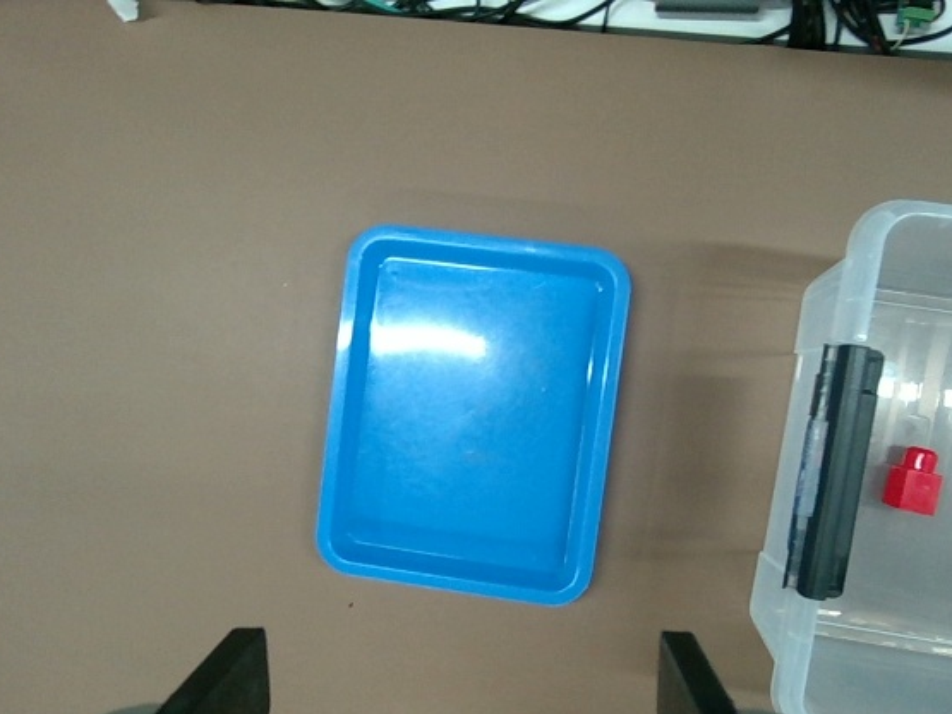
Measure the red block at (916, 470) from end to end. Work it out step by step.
Real size ≈ 5.8 cm
Edges: (907, 509), (922, 446)
Size in the image = √((922 − 907)² + (509 − 446)²) = 65 px
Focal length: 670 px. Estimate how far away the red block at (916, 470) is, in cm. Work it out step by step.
Depth = focal length × real size / size in the image = 670 × 5.8 / 65 = 59.8 cm
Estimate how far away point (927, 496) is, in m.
0.582
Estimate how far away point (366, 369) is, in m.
0.649
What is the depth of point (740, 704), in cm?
64.0
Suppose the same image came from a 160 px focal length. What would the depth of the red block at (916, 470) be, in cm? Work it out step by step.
Depth = focal length × real size / size in the image = 160 × 5.8 / 65 = 14.3 cm
